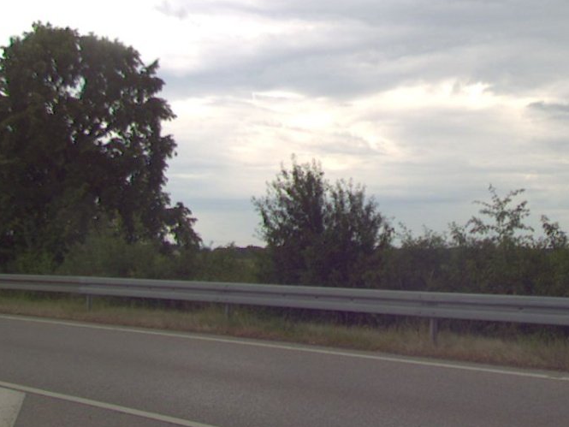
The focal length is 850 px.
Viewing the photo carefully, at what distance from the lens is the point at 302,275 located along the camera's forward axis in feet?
48.4

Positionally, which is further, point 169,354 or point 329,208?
point 329,208

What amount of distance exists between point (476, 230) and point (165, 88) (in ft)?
57.5

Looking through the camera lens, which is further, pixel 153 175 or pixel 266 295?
pixel 153 175

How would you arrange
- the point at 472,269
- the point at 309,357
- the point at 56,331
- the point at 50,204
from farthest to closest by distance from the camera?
the point at 50,204 → the point at 56,331 → the point at 472,269 → the point at 309,357

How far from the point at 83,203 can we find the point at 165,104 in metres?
4.94

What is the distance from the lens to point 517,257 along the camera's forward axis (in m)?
12.1

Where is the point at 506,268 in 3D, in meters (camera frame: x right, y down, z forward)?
(3.22, 0.77, 12.16)

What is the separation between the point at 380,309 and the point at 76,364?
3980 millimetres

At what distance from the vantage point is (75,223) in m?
25.9

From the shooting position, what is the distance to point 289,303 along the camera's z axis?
12645mm

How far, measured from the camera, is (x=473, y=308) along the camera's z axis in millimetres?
10481

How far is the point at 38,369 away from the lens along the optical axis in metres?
10.1

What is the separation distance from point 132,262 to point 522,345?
10.8m

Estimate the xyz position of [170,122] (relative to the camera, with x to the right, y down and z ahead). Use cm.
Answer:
(-400, -311, 3068)

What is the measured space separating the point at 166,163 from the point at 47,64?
16.8ft

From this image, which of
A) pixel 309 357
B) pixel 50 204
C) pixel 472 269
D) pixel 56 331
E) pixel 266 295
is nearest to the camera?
pixel 309 357

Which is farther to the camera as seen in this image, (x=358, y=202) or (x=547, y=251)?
(x=358, y=202)

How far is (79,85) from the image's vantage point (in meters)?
30.6

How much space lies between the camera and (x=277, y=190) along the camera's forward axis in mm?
15040

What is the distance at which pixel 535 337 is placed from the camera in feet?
37.9

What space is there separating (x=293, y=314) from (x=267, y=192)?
2114 millimetres

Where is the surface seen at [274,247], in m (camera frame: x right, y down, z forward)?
(-0.17, 0.60, 15.36)
